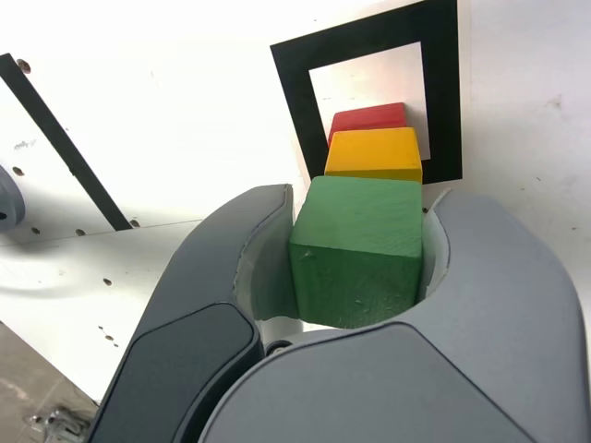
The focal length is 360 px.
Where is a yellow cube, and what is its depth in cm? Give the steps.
Pixel: (374, 152)
Edge pixels: (329, 148), (420, 155)
Size in pixels = √((420 − 329)² + (155 − 148)²) = 91 px
Actual size ≈ 4.1 cm
Distance from the camera = focal length × actual size ÷ size in pixels = 360 × 4.1 ÷ 91 = 16.2 cm
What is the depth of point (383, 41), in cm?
19.1
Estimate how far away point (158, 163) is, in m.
0.27
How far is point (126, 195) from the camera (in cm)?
29.3
